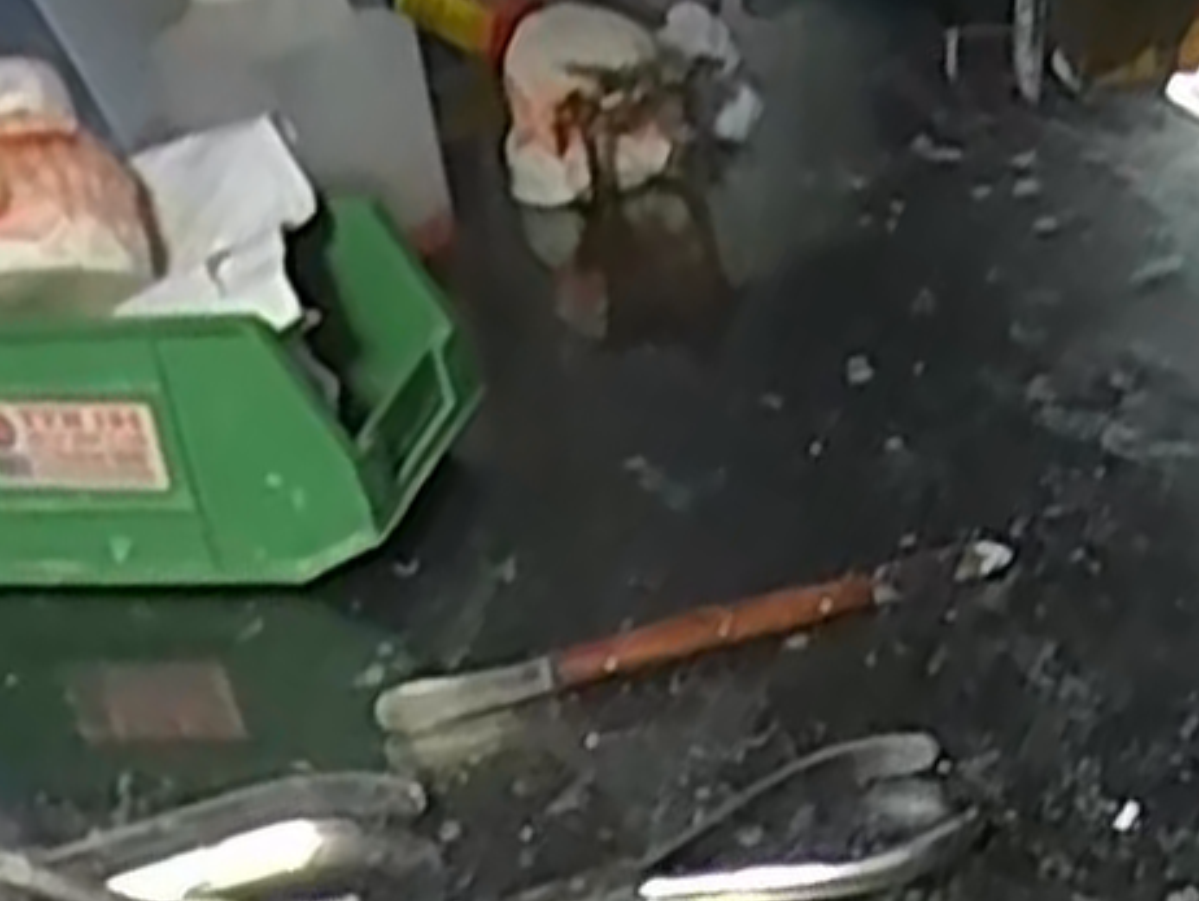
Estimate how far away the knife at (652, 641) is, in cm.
54.8
